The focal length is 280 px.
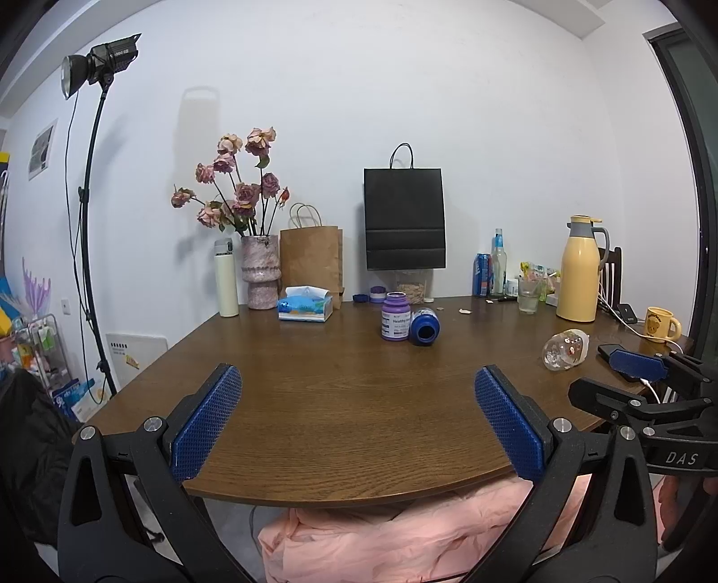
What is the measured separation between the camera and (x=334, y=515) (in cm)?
29.4

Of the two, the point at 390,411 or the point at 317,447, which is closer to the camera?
the point at 317,447

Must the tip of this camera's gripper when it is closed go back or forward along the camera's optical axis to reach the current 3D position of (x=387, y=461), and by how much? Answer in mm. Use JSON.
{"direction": "forward", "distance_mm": 114}

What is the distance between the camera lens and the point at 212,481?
0.195 m

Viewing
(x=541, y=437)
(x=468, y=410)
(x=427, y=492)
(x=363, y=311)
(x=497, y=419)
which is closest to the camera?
(x=541, y=437)

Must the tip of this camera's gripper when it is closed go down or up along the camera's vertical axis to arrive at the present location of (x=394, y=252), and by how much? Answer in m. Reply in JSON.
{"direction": "up", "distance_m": 0.137}

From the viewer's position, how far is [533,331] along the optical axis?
588mm

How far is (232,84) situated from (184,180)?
1.400 feet

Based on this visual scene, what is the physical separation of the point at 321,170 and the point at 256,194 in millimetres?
268

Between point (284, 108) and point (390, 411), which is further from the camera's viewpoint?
point (284, 108)

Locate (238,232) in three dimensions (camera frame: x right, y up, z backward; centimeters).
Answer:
(-41.0, 18.3, -88.1)

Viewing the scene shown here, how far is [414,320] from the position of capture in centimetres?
56.4

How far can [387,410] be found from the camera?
34.0 centimetres

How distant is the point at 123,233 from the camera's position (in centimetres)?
85.1

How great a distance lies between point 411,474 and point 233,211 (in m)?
0.756

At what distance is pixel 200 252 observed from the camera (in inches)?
35.59

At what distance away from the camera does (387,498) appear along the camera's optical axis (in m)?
0.197

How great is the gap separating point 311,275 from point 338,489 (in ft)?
2.343

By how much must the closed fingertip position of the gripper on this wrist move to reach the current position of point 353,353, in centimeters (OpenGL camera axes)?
(-0.7, -9.8, -40.1)

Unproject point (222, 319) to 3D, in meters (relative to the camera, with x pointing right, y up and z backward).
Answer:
(-0.395, -0.100, -0.741)

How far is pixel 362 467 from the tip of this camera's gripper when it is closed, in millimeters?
184

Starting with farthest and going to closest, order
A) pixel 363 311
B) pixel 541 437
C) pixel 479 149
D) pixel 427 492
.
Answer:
pixel 479 149
pixel 363 311
pixel 427 492
pixel 541 437

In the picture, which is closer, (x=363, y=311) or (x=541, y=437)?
(x=541, y=437)

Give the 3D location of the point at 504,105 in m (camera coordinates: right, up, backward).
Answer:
(0.640, 0.781, -0.882)

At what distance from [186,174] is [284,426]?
982 millimetres

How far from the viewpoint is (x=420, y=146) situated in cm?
89.8

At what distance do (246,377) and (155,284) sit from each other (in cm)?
81.5
